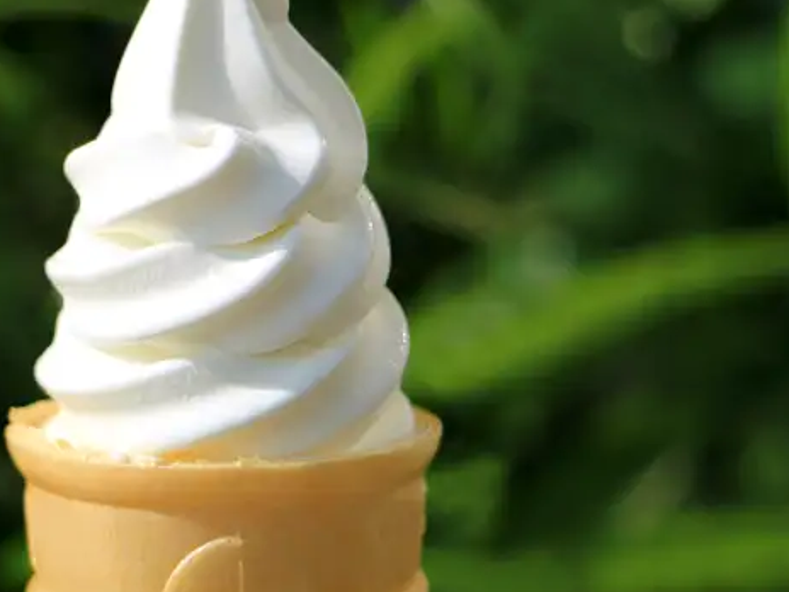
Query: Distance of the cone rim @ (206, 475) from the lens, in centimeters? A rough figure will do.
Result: 32 cm
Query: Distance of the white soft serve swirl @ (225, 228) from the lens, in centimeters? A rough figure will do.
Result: 34 cm
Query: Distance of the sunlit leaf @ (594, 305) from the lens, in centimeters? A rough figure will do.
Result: 50 cm
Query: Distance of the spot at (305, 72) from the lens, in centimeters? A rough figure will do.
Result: 36 cm
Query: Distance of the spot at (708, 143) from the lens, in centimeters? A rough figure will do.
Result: 55 cm
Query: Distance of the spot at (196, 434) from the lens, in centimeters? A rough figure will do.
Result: 33 cm
